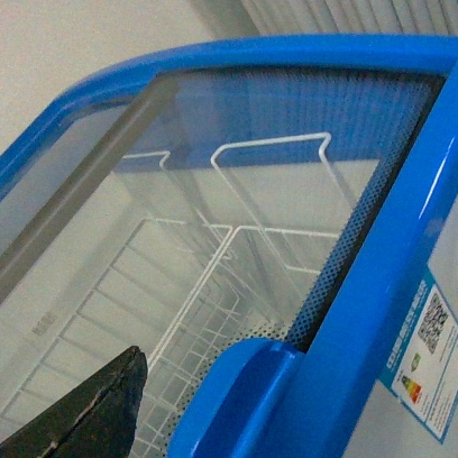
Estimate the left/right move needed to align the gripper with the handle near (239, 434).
Something like 2.7 cm to the left.
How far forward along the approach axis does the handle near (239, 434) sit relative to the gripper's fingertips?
4.7 cm forward.
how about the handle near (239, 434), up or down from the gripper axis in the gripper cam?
Move the hand down.
